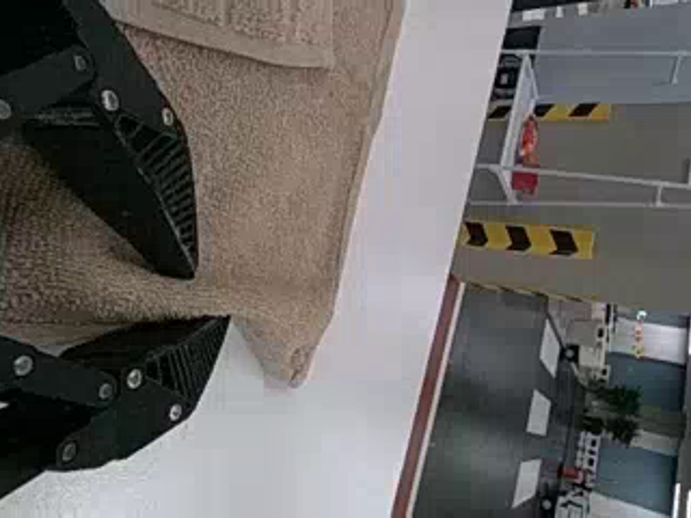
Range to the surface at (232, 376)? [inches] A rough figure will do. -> 9 in or so.
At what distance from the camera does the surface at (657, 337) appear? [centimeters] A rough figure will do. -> Roughly 1140 cm.
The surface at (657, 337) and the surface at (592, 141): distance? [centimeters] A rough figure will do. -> About 1199 cm.
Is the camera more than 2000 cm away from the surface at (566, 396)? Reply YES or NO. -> NO
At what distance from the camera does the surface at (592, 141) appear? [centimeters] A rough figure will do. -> I'd estimate 196 cm.
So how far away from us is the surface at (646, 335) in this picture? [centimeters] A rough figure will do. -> 1151 cm.
